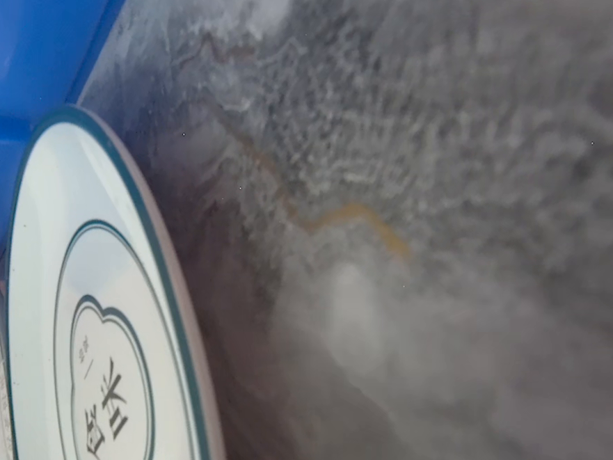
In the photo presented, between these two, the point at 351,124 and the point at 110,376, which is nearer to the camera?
the point at 351,124

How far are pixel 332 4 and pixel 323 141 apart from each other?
0.02 m

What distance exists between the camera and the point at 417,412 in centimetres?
6.5

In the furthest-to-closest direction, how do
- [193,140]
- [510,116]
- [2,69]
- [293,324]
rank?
[2,69]
[193,140]
[293,324]
[510,116]

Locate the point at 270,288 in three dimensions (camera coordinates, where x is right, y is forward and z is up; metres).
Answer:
(-0.007, 0.086, -0.010)

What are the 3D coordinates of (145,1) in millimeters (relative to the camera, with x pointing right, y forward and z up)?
(-42, 123, 55)

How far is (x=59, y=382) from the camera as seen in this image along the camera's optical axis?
6.37 inches

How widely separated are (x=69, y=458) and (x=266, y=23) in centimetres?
15.5

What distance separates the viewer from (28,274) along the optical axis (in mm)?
169

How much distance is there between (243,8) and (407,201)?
0.162 ft

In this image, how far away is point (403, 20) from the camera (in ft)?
0.23

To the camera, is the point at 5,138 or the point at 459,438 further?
the point at 5,138

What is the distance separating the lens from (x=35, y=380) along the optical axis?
17.8cm

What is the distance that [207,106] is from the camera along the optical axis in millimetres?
101

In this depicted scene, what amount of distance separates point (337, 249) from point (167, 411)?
0.06 metres

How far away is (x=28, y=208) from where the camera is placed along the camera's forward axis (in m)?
0.15

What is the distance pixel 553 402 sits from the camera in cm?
5.5

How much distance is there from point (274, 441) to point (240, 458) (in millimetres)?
13

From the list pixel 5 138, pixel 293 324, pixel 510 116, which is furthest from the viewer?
pixel 5 138

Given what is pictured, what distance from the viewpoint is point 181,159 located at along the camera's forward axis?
10.9 cm

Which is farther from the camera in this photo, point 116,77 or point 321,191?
point 116,77

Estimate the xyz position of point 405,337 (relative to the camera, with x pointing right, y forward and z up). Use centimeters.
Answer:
(1.2, 6.7, -1.4)

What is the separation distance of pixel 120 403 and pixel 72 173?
65 millimetres
